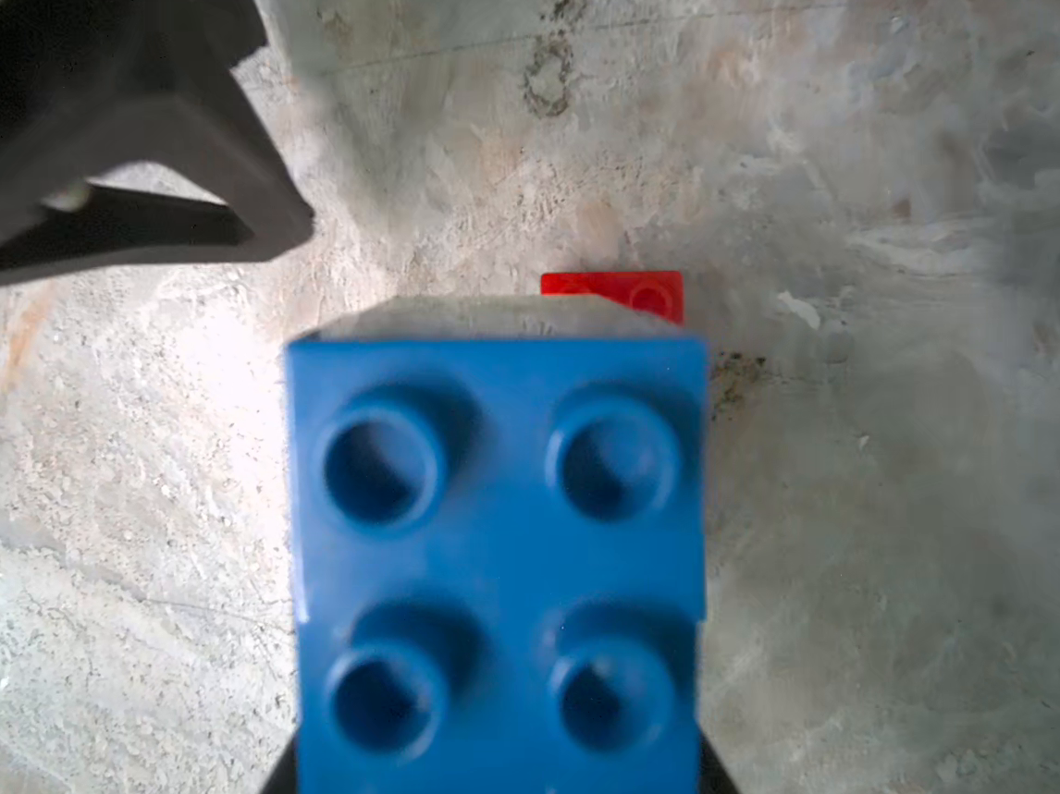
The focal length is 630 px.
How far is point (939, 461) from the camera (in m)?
0.14
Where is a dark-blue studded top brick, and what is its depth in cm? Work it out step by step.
Position in the image: (528, 775)
Endpoints: (295, 603), (703, 603)
Size in the image = 703 - 295 = 408 px
Actual size ~ 3.7 cm
Distance = focal length * actual size / size in the image = 630 * 3.7 / 408 = 5.7 cm
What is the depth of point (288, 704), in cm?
16.0
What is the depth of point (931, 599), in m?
0.14
